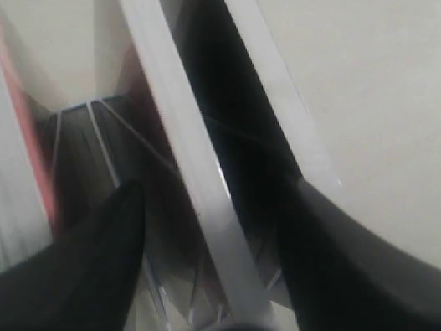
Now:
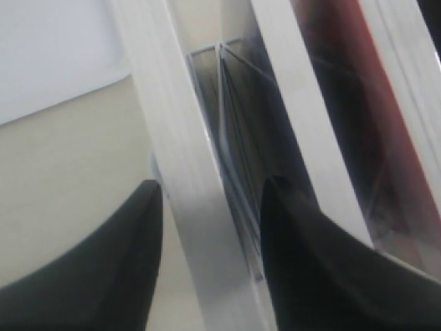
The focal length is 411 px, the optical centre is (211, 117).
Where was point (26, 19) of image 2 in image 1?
out of view
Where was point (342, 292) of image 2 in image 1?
on the gripper
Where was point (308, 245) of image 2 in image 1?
on the gripper
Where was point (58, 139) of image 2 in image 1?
out of view
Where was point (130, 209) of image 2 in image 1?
on the gripper
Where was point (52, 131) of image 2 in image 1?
out of view
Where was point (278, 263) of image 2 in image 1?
on the gripper
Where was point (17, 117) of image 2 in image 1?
out of view
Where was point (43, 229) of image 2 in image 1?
out of view
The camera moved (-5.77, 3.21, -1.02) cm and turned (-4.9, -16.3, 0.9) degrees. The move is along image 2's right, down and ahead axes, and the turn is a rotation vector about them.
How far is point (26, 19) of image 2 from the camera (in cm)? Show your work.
Same point in image 1: out of view, so can't triangulate
Depth ≈ 36.8 cm
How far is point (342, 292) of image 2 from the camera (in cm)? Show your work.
Same point in image 1: it moves with the camera, so can't triangulate
Depth ≈ 6.2 cm
